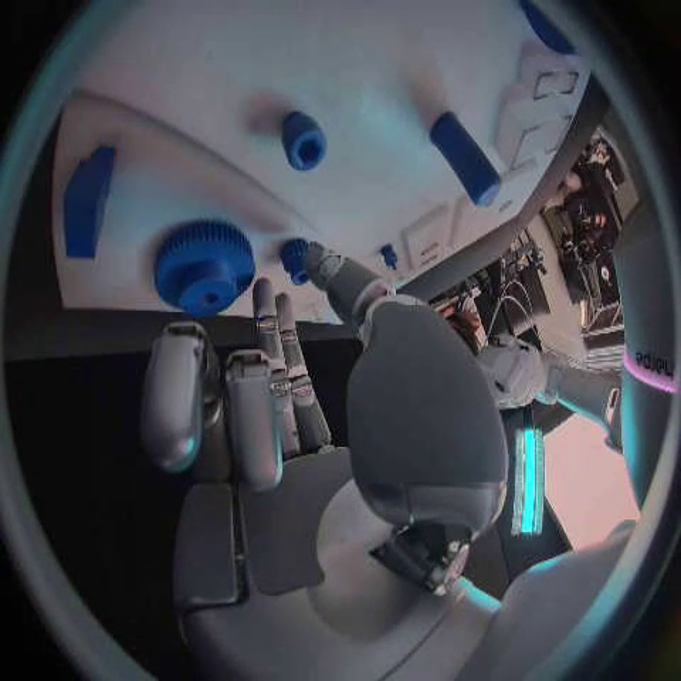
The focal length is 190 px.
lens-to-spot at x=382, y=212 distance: 12.7cm.
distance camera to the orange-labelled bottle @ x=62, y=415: No orange-labelled bottle visible.
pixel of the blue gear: x=205, y=264
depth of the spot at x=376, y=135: 6.5cm.
